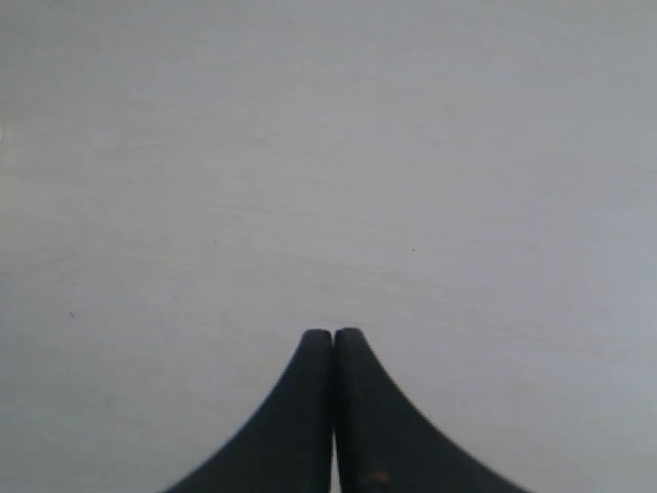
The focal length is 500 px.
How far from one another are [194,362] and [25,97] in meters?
0.179

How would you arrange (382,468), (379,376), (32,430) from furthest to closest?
(32,430), (379,376), (382,468)

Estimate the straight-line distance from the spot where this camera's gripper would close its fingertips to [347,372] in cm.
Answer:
2.7

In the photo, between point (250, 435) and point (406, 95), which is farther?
point (406, 95)

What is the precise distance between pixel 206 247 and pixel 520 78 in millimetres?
204

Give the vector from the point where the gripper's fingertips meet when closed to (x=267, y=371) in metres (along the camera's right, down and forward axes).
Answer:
(-0.035, 0.048, 0.164)

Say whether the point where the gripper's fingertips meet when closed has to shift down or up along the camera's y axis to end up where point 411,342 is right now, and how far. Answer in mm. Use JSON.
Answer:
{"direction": "down", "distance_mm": 32}

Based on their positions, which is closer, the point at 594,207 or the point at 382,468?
the point at 382,468

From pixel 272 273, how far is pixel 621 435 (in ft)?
0.700

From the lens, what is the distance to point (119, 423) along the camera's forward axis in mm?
283

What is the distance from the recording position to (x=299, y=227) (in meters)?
0.288

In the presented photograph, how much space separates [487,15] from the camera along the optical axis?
29.5cm

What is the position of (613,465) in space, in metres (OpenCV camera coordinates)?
(0.158, 0.133, 0.282)

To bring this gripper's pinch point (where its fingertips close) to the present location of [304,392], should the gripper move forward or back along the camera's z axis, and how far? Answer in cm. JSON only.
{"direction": "back", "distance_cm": 3.4}

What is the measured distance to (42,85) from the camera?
11.48 inches

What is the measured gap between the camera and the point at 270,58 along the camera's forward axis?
293mm

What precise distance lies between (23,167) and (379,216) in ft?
0.669

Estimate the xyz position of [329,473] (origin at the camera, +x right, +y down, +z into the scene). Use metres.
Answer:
(0.000, 0.031, 0.063)

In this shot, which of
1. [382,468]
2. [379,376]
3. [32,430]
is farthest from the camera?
[32,430]

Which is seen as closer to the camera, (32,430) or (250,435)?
(250,435)

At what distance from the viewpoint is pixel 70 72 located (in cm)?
29.2

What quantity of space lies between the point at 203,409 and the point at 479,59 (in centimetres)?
25.3

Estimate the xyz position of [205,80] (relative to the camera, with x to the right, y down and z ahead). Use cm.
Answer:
(-7.0, -8.3, 29.2)

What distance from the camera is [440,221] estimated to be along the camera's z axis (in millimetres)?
288

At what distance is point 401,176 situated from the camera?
0.290 meters

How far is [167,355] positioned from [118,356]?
27 millimetres

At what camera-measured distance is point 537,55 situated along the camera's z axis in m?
0.294
